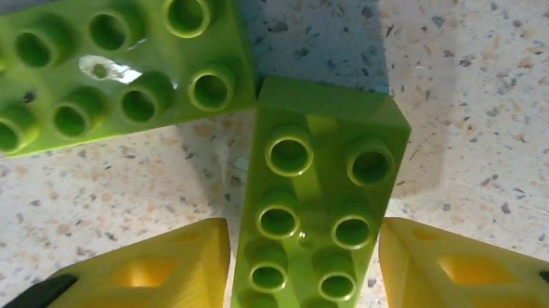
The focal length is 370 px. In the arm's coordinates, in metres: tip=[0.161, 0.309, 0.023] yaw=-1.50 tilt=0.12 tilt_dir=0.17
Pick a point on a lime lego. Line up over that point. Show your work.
Lime lego: pixel (320, 183)
Spot straight below the gripper: (304, 236)
Offset right in the image ~ 0.005 m
Offset up in the image ~ 0.022 m
Image right, in the arm's axes = (cos(yaw), sin(yaw)) = (cos(-1.50), sin(-1.50)) = (0.071, -0.997)
Image up, in the arm's axes = (-sin(yaw), cos(yaw)) = (0.997, 0.071)
Move = offset right * image right + offset up * image up = 0.005 * (0.071, -0.997) + 0.022 * (0.997, 0.071) = (0.022, -0.003) m
Target = tip + move = (0.161, 0.309) + (0.022, -0.003) = (0.183, 0.306) m
Length of the move = sqrt(0.022**2 + (-0.003)**2) = 0.022 m
Lined up before moving (within 0.02 m)? 0.022 >= 0.02, so no
